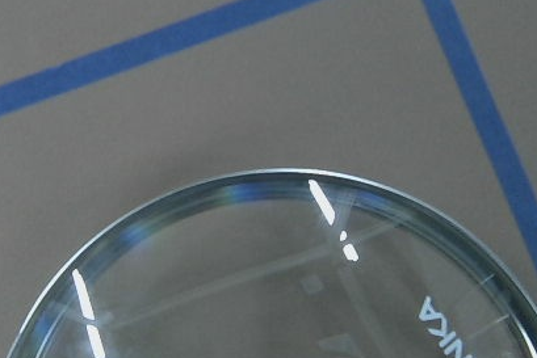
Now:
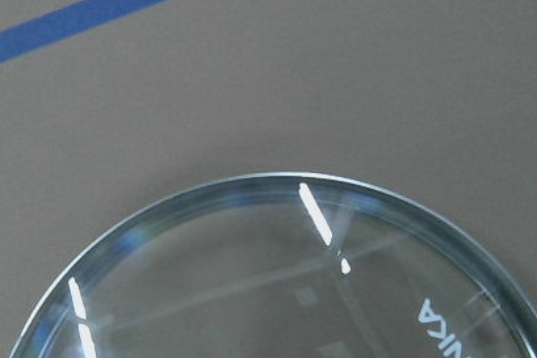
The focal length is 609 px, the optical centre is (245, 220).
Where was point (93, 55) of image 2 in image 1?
out of view
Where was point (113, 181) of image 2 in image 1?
[1, 269]
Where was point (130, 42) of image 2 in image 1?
[18, 134]
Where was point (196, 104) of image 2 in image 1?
[83, 194]
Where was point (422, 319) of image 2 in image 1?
moved
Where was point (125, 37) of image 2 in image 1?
[13, 128]
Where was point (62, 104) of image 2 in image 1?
out of view
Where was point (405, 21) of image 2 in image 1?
[283, 115]
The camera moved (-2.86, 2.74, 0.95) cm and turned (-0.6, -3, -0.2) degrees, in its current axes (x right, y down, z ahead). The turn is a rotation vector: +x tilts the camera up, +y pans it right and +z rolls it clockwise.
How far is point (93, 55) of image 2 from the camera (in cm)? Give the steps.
In image 1: out of view, so can't triangulate
Estimated depth ≈ 20.4 cm
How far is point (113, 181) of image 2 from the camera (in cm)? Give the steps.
In image 1: (1, 269)
Lens distortion: small
Corrected for the turn = (1, 269) rotated by (0.6, 3, 0.2) degrees = (37, 261)
Parallax in y = 261 - 181 = 80 px
Pixels from centre = 261 - 220 = 41 px
Depth = (focal length · move down - pixels from centre · move ahead) / parallax = (609 · 2.74 - 41 · 0.95) / 80 = (1668.66 - 38.95) / 80 = 1629.71 / 80 = 20.4 cm
